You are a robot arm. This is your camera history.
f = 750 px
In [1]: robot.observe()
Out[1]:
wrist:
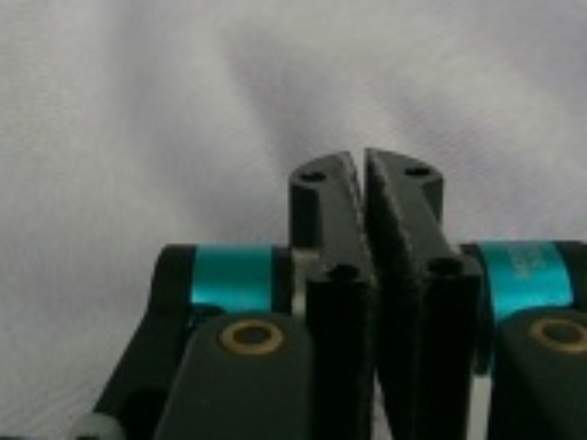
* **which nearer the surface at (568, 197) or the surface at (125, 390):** The surface at (125, 390).
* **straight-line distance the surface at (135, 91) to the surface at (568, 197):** 7.6 centimeters.
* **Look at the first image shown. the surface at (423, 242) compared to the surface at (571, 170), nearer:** The surface at (423, 242).
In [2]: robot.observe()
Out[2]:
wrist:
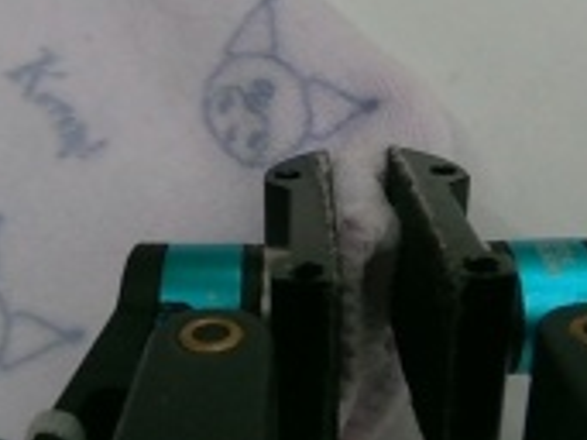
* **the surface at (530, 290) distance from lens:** 7.8 centimeters.
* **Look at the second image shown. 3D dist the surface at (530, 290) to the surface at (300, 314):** 2.4 centimeters.
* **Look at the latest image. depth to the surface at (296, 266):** 7.6 centimeters.
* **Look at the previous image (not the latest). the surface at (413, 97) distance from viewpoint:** 13.1 centimeters.
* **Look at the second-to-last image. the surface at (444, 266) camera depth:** 8.1 centimeters.
